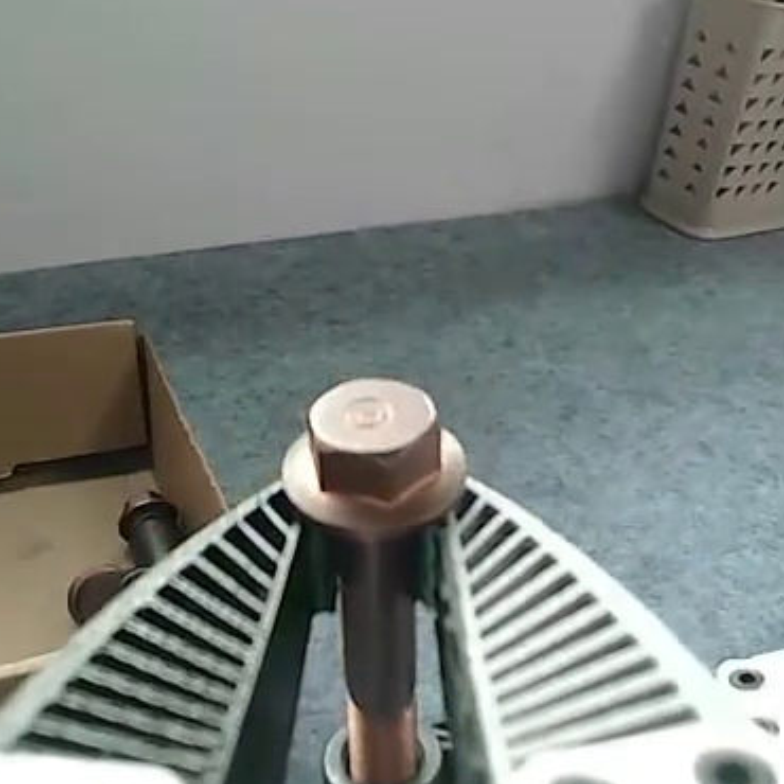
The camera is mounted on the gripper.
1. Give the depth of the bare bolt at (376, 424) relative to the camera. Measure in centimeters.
around 10.5 cm
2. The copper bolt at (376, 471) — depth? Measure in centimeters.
around 10.2 cm
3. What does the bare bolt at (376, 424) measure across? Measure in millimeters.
around 14 mm
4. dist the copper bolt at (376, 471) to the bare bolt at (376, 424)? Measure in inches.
around 0.2 in
